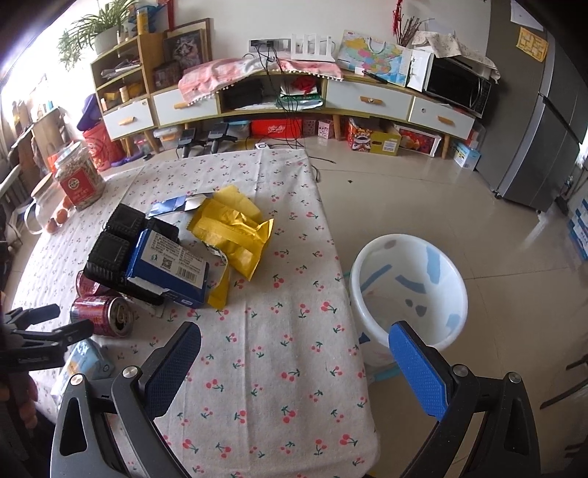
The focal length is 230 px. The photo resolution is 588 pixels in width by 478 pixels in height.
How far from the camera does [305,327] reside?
0.793ft

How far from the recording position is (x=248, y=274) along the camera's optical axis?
10.21 inches

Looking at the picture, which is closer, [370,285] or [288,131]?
[370,285]

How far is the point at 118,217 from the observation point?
219 mm

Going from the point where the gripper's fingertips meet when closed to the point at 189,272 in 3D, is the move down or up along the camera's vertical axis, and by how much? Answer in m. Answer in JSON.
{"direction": "up", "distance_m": 0.021}

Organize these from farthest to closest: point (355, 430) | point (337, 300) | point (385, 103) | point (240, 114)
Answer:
point (240, 114) → point (385, 103) → point (337, 300) → point (355, 430)

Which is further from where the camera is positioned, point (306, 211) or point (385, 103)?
point (385, 103)

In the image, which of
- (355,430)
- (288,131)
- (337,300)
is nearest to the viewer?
(355,430)

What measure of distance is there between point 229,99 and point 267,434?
131.8 cm

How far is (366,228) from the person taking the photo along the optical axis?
2.507 feet

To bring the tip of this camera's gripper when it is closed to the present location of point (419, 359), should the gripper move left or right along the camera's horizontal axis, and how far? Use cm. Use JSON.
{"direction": "right", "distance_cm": 4.9}

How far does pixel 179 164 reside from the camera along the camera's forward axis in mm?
429

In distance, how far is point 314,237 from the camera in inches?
12.48

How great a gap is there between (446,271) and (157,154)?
1.535 m

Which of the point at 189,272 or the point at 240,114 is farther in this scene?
the point at 240,114

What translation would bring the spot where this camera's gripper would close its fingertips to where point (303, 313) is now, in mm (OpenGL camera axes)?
(8, -25, -122)

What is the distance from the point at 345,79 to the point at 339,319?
3.711 feet

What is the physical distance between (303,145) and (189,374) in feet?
3.858

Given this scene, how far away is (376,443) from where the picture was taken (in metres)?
0.161

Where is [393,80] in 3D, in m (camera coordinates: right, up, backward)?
(0.558, 1.016, -0.903)

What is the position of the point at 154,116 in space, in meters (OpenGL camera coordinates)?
(-0.783, 0.796, -0.893)

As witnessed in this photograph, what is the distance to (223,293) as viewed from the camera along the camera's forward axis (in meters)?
0.245

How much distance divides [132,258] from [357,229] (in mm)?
693

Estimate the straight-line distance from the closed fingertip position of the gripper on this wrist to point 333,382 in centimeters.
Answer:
12.3

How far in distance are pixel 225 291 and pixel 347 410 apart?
0.184 metres

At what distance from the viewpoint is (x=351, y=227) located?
2.509 feet

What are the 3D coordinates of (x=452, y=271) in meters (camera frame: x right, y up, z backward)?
(0.249, -0.020, -0.296)
